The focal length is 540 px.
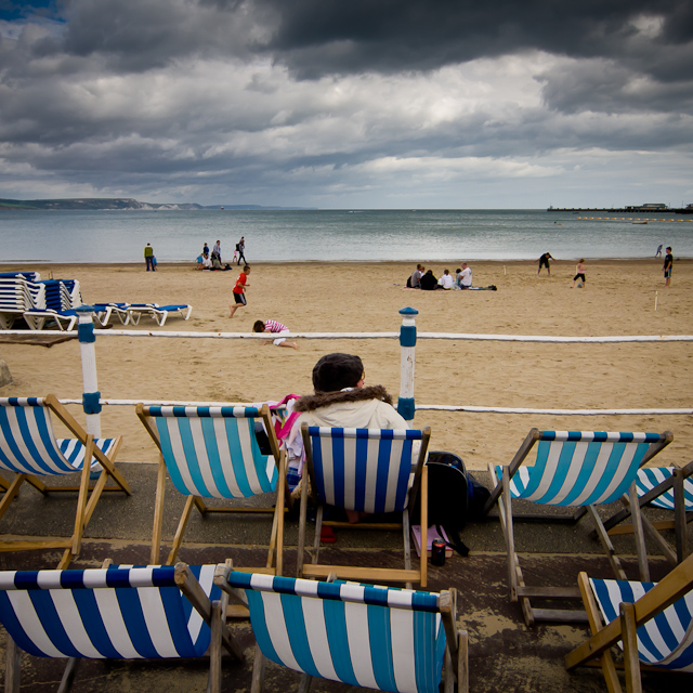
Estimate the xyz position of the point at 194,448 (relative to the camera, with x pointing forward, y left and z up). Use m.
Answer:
(2.68, 0.75, -0.51)

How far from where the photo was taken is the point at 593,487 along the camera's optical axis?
8.53ft

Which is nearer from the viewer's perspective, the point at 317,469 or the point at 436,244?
the point at 317,469

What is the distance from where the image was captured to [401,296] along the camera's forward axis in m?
16.5

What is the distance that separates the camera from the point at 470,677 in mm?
2117

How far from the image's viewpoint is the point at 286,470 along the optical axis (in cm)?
283

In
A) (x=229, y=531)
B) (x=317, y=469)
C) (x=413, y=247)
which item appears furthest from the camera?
(x=413, y=247)

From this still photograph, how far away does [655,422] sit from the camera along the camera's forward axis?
637 centimetres

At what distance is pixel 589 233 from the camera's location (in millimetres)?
69062

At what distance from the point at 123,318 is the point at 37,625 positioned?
11.5m

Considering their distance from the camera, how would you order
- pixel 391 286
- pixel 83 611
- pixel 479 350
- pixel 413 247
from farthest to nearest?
pixel 413 247
pixel 391 286
pixel 479 350
pixel 83 611

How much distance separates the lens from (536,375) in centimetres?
803

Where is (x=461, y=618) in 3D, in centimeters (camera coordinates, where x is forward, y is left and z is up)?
(240, -51, -121)

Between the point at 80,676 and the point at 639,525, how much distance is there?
250 cm

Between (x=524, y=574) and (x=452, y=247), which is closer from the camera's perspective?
(x=524, y=574)

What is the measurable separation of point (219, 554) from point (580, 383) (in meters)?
6.26

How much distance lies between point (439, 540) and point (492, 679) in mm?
791

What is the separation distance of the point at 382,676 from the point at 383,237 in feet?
194

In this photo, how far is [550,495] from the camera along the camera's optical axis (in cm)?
265

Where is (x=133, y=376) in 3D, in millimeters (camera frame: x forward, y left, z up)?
(8055, 3167, -443)

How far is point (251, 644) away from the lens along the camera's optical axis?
2268 millimetres

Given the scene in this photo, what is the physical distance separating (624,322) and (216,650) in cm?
1271

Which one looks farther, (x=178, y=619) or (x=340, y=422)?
(x=340, y=422)
